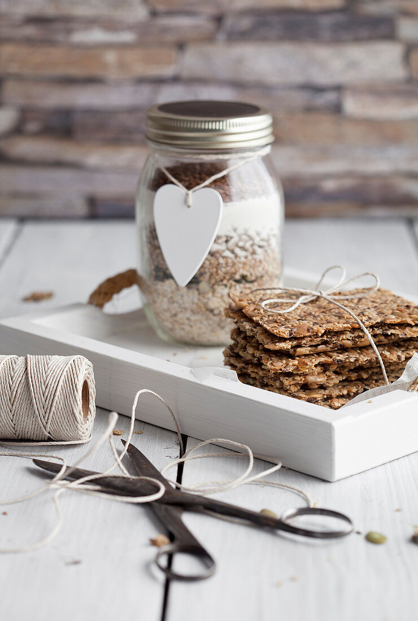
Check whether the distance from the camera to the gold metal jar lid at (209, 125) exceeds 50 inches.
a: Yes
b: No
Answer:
b
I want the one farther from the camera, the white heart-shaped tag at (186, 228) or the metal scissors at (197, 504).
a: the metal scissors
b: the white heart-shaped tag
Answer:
b
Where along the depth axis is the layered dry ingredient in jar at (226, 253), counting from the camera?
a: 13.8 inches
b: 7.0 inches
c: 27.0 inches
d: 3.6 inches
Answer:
c
